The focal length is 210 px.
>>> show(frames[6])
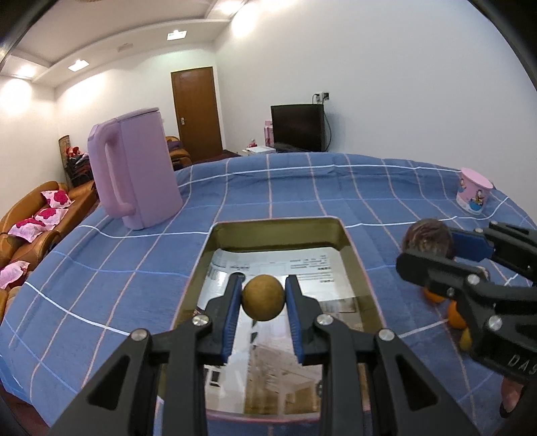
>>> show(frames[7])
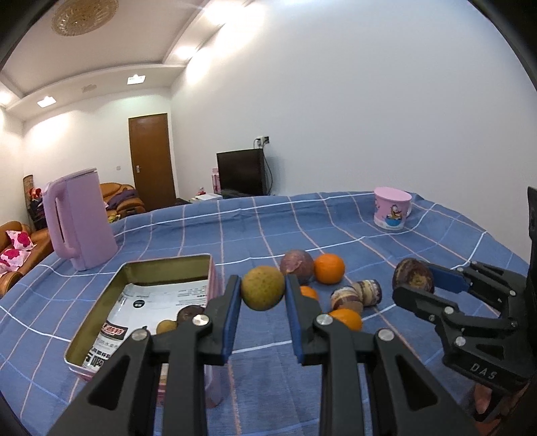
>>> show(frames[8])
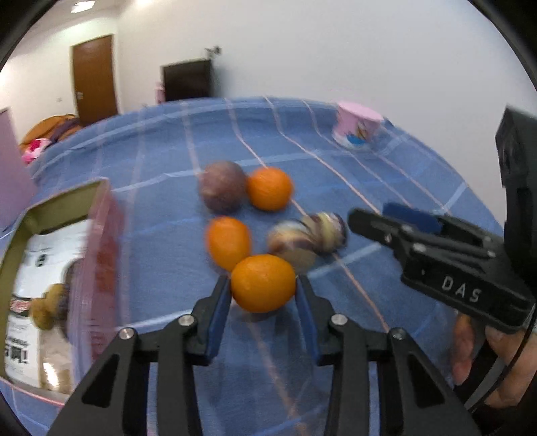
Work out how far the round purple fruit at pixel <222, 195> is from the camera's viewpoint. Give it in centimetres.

17.1 cm

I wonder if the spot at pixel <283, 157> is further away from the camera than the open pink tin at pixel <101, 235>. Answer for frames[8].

Yep

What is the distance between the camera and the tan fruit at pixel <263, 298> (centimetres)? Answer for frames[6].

10.5 cm

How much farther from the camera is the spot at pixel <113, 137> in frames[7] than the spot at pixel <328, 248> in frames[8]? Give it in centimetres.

282.6 cm

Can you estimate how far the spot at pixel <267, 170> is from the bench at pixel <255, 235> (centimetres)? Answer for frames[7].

146.1 cm

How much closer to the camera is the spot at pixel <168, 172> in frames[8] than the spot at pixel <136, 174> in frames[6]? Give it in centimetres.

4.9 cm

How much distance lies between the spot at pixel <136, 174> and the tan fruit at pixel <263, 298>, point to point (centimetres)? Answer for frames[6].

31.6 cm

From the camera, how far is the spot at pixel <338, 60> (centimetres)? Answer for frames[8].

73.5 cm

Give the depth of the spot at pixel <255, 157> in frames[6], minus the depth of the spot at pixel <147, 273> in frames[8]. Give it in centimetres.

29.2 cm

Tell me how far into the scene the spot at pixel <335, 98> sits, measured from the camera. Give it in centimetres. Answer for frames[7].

108.7 cm

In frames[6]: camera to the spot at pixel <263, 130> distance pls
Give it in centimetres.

256.6 cm

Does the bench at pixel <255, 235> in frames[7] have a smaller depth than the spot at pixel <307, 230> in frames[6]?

Nope

